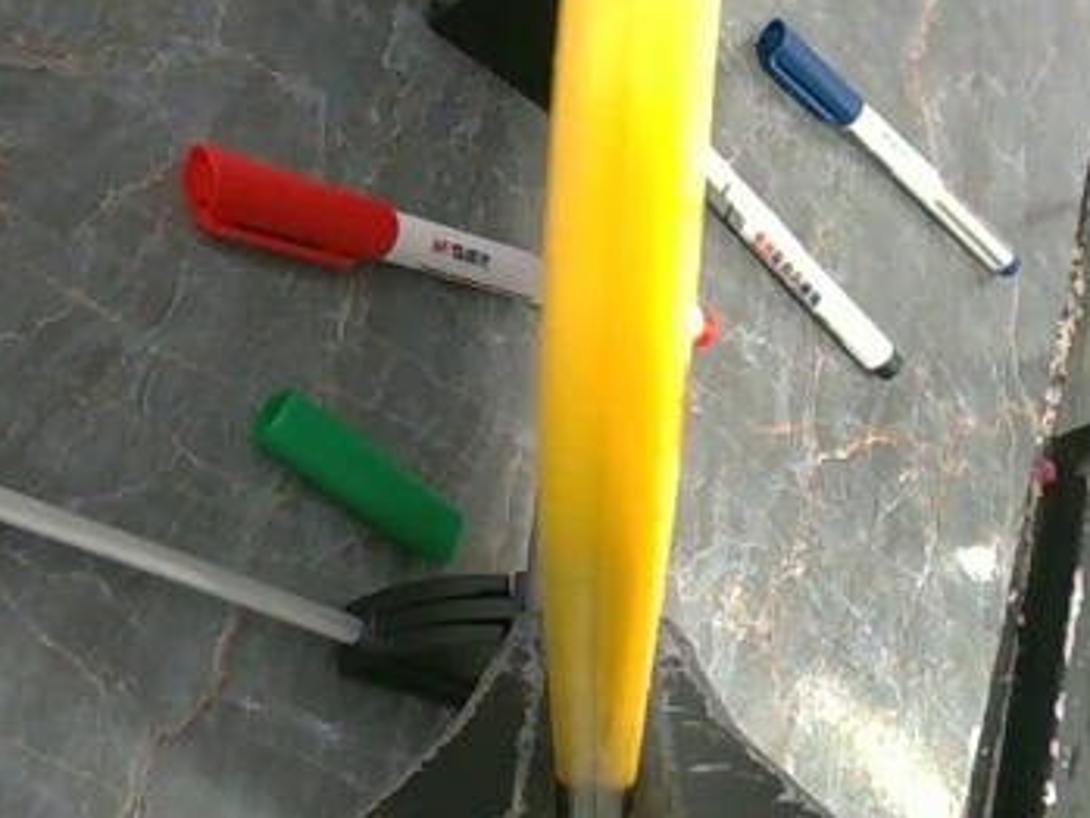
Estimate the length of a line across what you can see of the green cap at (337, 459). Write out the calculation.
Real span ≈ 4.5 cm
Opposite edges: (262, 407), (457, 542)
Span in pixels = sqrt((457 - 262)^2 + (542 - 407)^2) = 237 px
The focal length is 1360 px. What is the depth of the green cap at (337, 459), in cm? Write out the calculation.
Depth = focal length * real span / span in pixels = 1360 * 4.5 / 237 = 25.8 cm
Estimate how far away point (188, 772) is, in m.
0.210
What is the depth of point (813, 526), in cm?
35.8
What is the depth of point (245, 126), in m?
0.254
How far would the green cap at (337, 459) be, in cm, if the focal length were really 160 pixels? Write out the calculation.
Depth = focal length * real span / span in pixels = 160 * 4.5 / 237 = 3.0 cm
